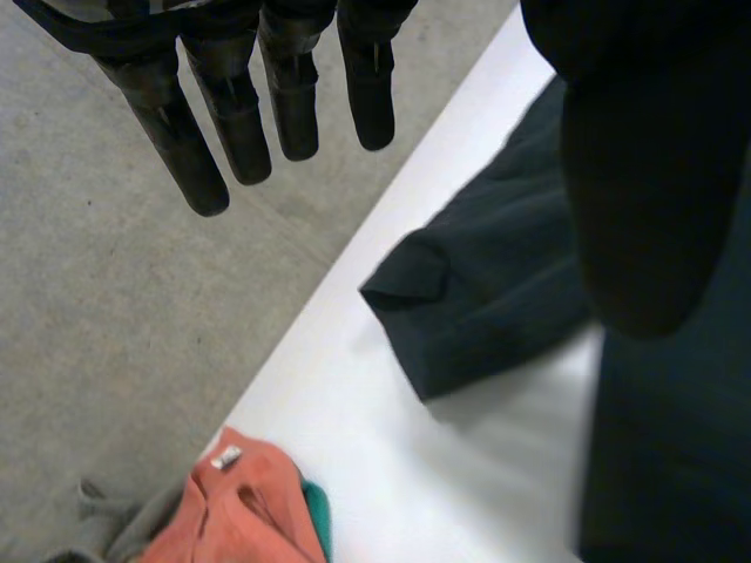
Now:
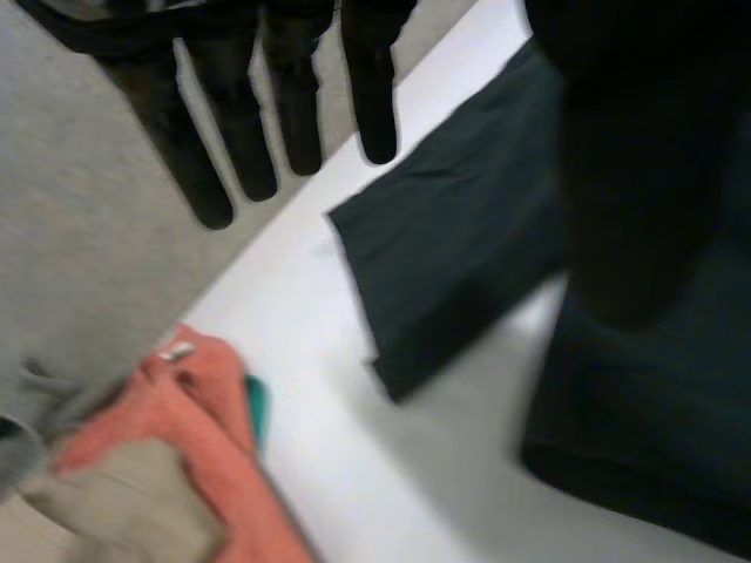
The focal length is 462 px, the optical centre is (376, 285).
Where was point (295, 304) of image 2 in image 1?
[338, 402]
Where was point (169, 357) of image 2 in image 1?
[220, 464]
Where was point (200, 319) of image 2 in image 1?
[244, 422]
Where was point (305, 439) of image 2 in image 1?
[373, 546]
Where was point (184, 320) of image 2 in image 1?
[229, 424]
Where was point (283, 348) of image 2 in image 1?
[334, 450]
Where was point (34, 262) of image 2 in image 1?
[85, 387]
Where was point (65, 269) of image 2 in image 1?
[113, 390]
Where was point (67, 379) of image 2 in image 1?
[122, 497]
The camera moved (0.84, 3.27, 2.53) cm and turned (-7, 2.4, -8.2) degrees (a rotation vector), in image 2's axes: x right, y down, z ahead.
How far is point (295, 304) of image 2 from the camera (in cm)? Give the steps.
In image 1: (338, 402)
Lens distortion: small
Corrected for the turn = (338, 402) rotated by (7, -2.4, 8.2) degrees = (307, 336)
Disparity in y = 336 − 304 = 32 px
Pixels from centre = 336 − 285 = 51 px
Depth = (focal length × move down − pixels from centre × move ahead) ÷ disparity = (462 × 3.27 − 51 × 2.53) ÷ 32 = (1510.74 − 129.03) ÷ 32 = 1381.71 ÷ 32 = 43.2 cm
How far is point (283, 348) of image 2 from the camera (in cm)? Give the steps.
In image 1: (334, 450)
Lens distortion: small
Corrected for the turn = (334, 450) rotated by (7, -2.4, 8.2) degrees = (298, 381)
Disparity in y = 381 − 348 = 33 px
Pixels from centre = 381 − 285 = 96 px
Depth = (focal length × move down − pixels from centre × move ahead) ÷ disparity = (462 × 3.27 − 96 × 2.53) ÷ 33 = (1510.74 − 242.88) ÷ 33 = 1267.86 ÷ 33 = 38.4 cm
